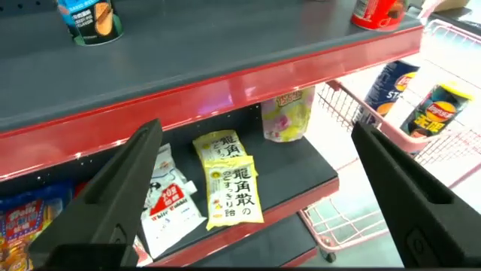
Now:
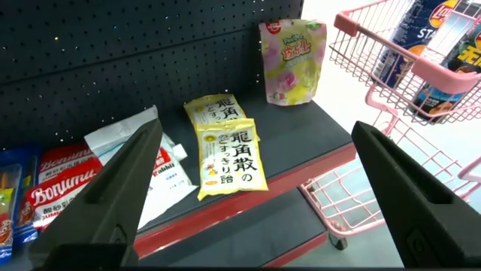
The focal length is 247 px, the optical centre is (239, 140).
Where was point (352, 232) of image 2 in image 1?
[340, 247]
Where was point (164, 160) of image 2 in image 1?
[179, 196]
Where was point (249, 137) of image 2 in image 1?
[249, 174]
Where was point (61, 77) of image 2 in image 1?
hidden
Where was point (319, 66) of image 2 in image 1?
[309, 108]
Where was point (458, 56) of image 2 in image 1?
[415, 121]
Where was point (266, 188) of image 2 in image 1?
[262, 221]
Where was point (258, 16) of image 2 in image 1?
hidden
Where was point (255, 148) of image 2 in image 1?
[254, 184]
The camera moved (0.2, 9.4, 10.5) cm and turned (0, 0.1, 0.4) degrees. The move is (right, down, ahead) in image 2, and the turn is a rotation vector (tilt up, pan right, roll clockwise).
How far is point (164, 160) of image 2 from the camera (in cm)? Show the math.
In image 1: (179, 196)
Lens distortion: small
Without the rotation = (179, 196) rotated by (0, -0.1, -0.4) degrees = (179, 196)
Disparity in y = 196 - 160 = 36 px
Pixels from centre = 196 - 140 = 56 px
Depth = (focal length · move down - pixels from centre · move ahead) / disparity = (247 · 9.4 - 56 · 10.5) / 36 = (2321.8 - 588) / 36 = 1733.8 / 36 = 48.2 cm
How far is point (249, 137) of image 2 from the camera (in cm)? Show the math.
In image 1: (249, 174)
Lens distortion: small
Without the rotation = (249, 174) rotated by (0, -0.1, -0.4) degrees = (249, 174)
Disparity in y = 174 - 137 = 37 px
Pixels from centre = 174 - 140 = 34 px
Depth = (focal length · move down - pixels from centre · move ahead) / disparity = (247 · 9.4 - 34 · 10.5) / 37 = (2321.8 - 357) / 37 = 1964.8 / 37 = 53.1 cm
